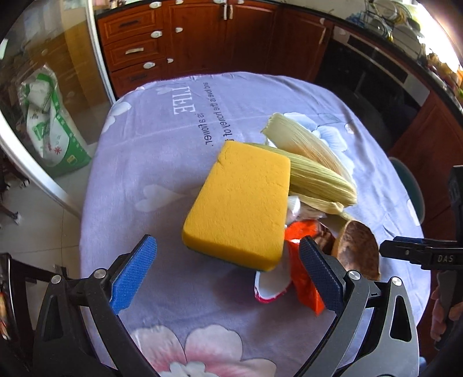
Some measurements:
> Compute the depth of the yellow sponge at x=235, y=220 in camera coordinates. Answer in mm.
I'd estimate 125 mm.
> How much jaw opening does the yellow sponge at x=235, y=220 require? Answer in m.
Close to 0.069 m.
